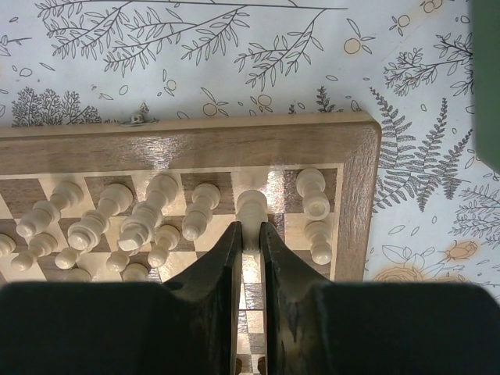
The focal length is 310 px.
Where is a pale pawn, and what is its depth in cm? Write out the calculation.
Position in the image: (66, 195)
Opposite edges: (18, 234), (78, 186)
Span in pixels = √((78 − 18)² + (234 − 186)²) = 77 px
True span ≈ 4.3 cm
Depth = focal length × true span ÷ span in pixels = 310 × 4.3 ÷ 77 = 17.3 cm
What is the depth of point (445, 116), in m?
0.181
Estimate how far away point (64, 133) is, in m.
0.180
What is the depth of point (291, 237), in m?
0.200
